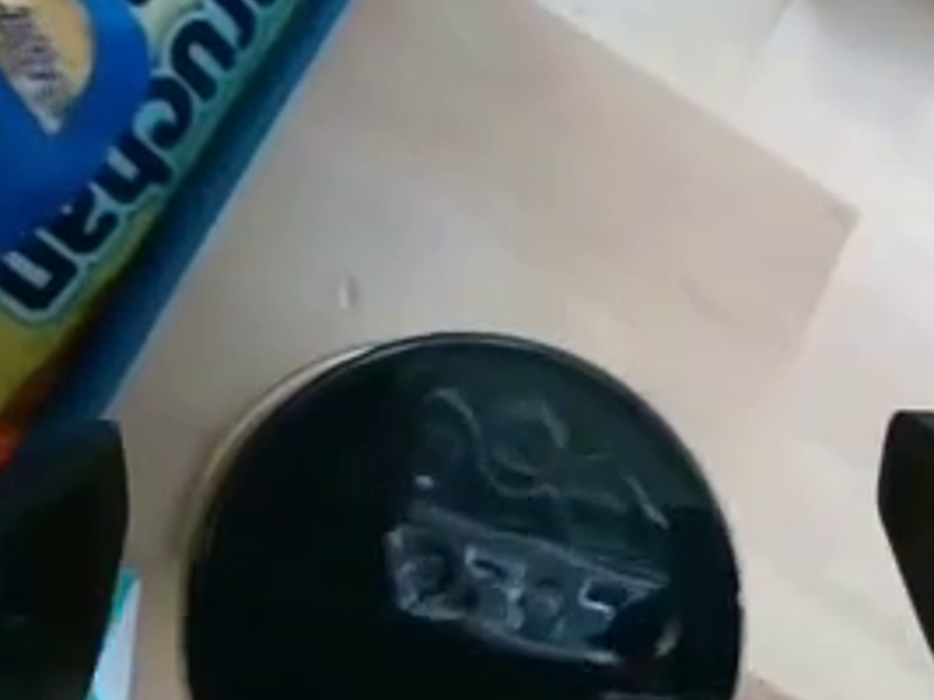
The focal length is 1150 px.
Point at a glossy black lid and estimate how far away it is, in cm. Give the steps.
Pixel: (467, 624)
Endpoints: (187, 626), (739, 626)
Size in the image = 739 - 187 = 552 px
True size: about 4.5 cm
Depth = focal length * true size / size in the image = 1150 * 4.5 / 552 = 9.4 cm
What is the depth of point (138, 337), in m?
0.163
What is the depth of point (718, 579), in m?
0.094
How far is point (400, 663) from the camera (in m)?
0.091
